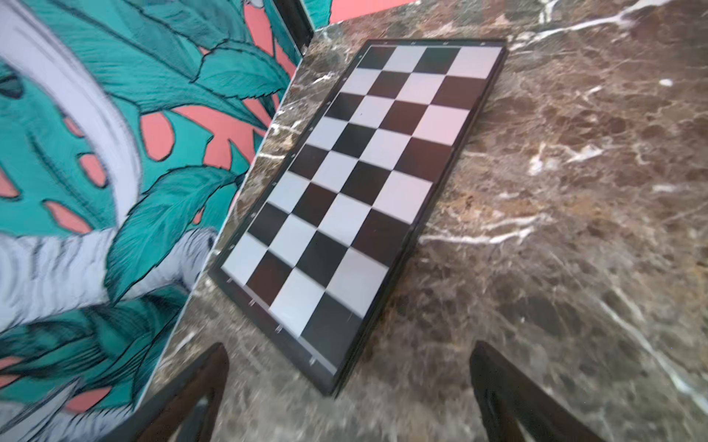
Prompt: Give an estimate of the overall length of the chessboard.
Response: ~10.9in

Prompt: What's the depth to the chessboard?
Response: ~7.8in

